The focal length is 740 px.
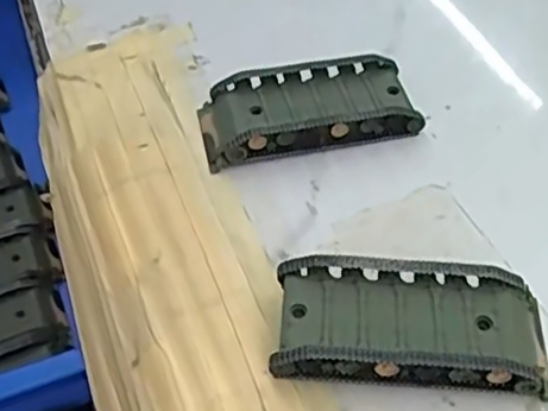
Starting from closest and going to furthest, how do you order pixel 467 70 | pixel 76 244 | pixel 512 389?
1. pixel 512 389
2. pixel 76 244
3. pixel 467 70

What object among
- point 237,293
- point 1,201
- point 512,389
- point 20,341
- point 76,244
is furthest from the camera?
point 1,201

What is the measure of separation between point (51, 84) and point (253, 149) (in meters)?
0.124

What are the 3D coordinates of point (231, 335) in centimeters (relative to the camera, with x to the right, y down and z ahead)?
(-1.6, 4.7, 27.0)

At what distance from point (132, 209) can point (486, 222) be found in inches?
5.86

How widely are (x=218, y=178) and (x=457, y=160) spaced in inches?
4.26

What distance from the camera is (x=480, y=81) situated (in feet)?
1.202

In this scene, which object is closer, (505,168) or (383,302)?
(383,302)

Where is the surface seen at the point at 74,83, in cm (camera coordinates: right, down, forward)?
(-10.1, -6.1, 37.7)

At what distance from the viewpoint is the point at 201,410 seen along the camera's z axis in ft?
0.829

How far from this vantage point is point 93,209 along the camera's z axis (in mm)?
318

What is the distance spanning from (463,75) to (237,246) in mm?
152

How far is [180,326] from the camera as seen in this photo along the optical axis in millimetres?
274

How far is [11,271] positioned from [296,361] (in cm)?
31.2

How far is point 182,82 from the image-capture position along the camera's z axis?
1.220 feet

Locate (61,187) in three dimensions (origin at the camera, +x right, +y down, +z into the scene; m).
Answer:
(-0.097, -0.008, 0.340)

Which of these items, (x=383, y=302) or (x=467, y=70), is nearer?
(x=383, y=302)

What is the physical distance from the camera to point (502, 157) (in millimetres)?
334

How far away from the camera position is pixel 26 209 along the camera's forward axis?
531mm

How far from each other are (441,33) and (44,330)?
0.302 meters

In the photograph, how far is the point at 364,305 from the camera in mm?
266

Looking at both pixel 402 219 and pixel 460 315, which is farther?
pixel 402 219

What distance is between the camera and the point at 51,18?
41.9 centimetres
